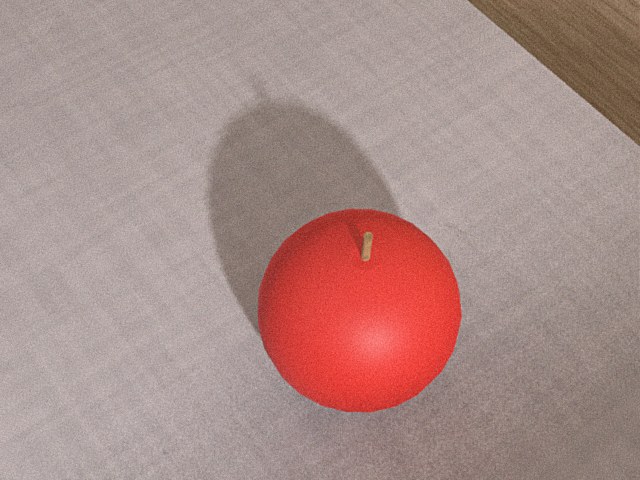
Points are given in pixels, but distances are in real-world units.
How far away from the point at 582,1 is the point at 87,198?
404mm

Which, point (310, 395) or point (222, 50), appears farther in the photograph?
point (222, 50)

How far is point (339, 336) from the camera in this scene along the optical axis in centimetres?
28.1

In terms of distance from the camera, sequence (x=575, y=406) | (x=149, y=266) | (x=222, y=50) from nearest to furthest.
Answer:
1. (x=575, y=406)
2. (x=149, y=266)
3. (x=222, y=50)

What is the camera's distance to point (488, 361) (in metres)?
0.332

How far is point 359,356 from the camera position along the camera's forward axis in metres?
0.281

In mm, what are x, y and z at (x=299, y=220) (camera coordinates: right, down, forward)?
(-7, -7, 361)

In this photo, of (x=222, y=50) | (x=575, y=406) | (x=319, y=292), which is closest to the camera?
(x=319, y=292)

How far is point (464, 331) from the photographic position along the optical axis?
13.30 inches

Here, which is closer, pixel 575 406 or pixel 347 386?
pixel 347 386

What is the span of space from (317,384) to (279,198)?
95mm

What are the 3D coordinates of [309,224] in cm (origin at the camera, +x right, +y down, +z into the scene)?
(-0.3, -0.4, 30.3)

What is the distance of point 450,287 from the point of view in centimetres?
29.5

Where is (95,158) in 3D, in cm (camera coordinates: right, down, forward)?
(-8.0, -2.9, 37.4)

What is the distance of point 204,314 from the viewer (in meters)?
0.338

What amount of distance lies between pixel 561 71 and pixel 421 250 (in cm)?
44.8

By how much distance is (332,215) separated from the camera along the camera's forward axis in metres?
0.303

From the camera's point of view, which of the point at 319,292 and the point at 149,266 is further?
the point at 149,266

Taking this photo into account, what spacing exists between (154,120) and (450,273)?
5.54 inches

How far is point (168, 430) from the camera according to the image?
31.4 cm

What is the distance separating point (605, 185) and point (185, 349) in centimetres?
16.0

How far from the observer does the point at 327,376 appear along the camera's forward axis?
0.286 meters

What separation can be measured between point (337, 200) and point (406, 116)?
0.156 feet
